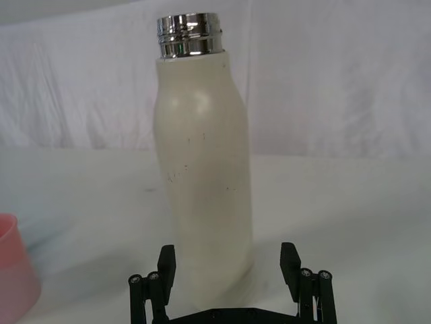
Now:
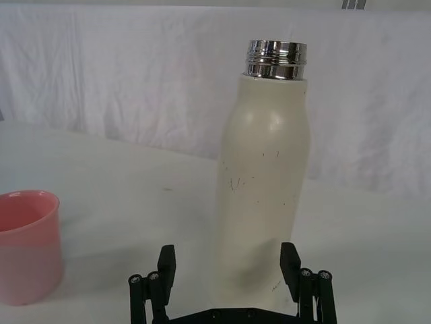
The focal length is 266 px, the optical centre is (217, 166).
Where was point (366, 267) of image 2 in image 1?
[352, 238]
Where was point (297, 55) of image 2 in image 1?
[207, 25]
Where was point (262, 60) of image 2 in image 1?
[172, 38]
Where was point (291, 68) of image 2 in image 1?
[205, 41]
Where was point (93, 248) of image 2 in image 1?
[74, 259]
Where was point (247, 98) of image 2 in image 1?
[168, 82]
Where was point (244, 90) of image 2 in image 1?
[164, 74]
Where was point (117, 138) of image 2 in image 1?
[103, 147]
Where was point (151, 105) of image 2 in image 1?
[129, 108]
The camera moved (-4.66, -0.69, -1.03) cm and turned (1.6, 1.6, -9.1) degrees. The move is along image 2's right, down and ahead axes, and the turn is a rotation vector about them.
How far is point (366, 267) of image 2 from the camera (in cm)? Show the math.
Same point in image 1: (352, 238)
Lens distortion: small
With the camera's turn undone = (352, 238) rotated by (-1.6, -1.6, 9.1) degrees = (330, 265)
Shift in x = 330 - 366 = -36 px
Pixels from centre = 330 - 217 = 113 px
Depth = (focal length · move right - pixels from centre · move ahead) / shift = (266 · (-4.66) - 113 · (-1.03)) / (-36) = (-1239.56 - (-116.39)) / (-36) = -1123.17 / (-36) = 31.2 cm
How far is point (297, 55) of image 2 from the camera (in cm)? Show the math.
Same point in image 1: (207, 25)
Lens distortion: small
With the camera's turn undone = (207, 25) rotated by (-1.6, -1.6, 9.1) degrees = (221, 34)
Shift in x = 221 - 297 = -76 px
Pixels from centre = 221 - 217 = 4 px
Depth = (focal length · move right - pixels from centre · move ahead) / shift = (266 · (-4.66) - 4 · (-1.03)) / (-76) = (-1239.56 - (-4.12)) / (-76) = -1235.44 / (-76) = 16.3 cm
